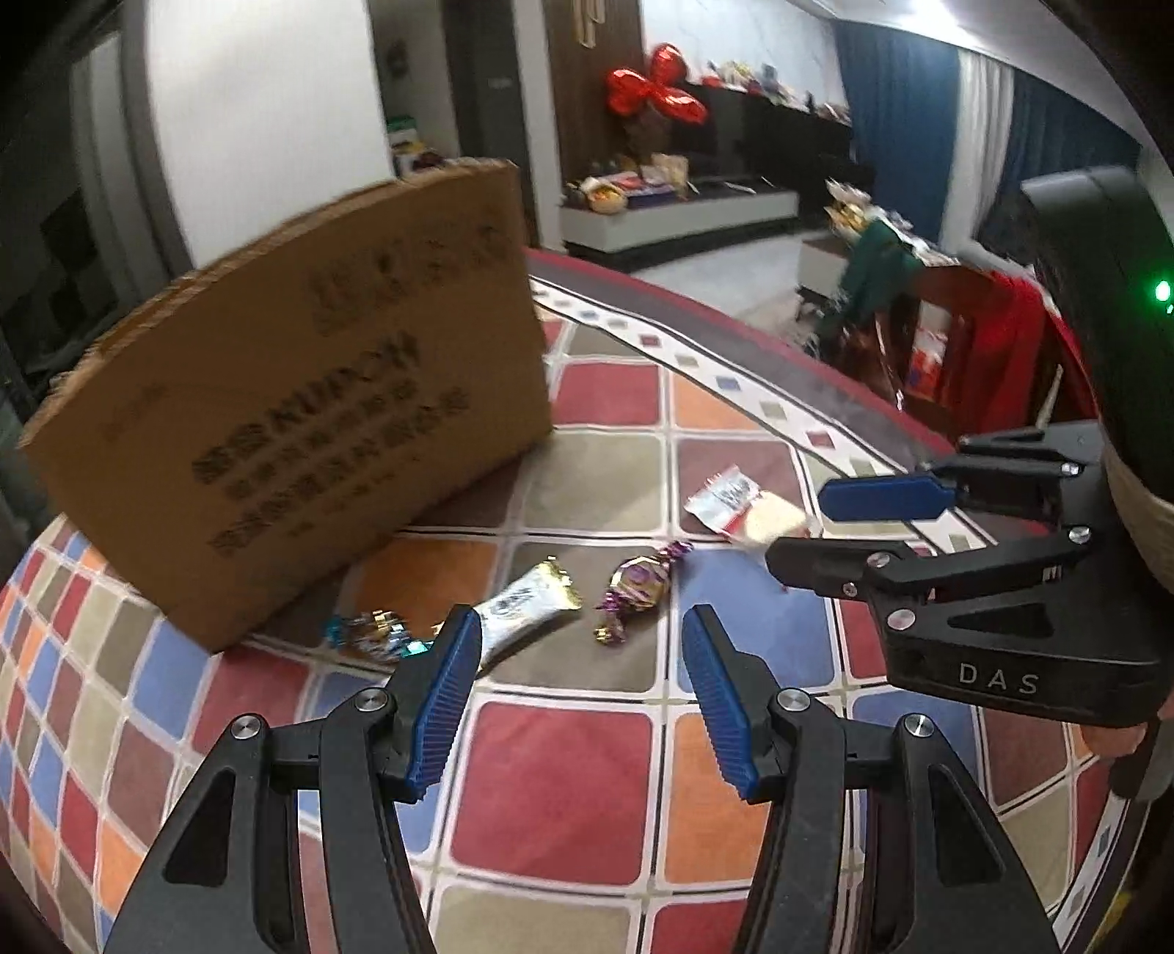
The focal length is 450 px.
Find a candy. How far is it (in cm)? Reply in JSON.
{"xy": [642, 581], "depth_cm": 17.5}
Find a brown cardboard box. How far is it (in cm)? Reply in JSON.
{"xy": [312, 389], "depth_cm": 14.2}
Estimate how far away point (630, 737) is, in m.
0.147
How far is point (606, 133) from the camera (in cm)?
185.1
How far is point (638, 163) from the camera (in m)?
2.004
